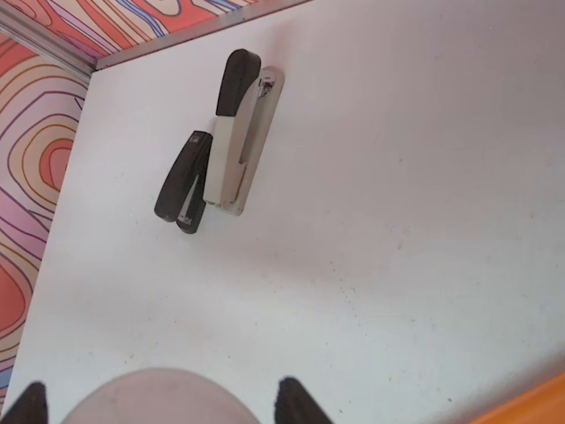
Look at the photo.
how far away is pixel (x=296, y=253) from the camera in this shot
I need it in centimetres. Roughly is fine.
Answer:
I'd estimate 37 centimetres.
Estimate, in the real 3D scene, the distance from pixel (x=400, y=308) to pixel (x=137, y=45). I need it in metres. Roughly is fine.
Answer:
About 0.54 metres.
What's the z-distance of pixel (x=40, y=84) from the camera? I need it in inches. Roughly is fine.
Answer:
24 inches from the camera.
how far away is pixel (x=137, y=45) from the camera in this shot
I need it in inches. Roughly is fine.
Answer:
24 inches.
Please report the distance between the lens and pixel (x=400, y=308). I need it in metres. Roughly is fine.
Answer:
Around 0.32 metres.
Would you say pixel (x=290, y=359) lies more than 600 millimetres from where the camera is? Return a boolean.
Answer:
false
